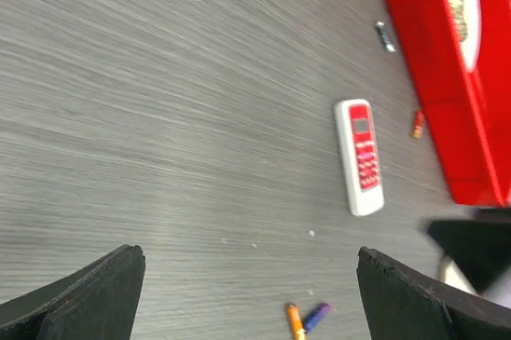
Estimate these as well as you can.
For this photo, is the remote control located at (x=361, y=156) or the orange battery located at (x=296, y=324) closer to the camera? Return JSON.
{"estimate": "orange battery"}

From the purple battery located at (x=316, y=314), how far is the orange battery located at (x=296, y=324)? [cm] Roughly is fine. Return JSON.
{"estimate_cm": 3}

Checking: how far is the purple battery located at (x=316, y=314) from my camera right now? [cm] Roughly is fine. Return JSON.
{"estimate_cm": 38}

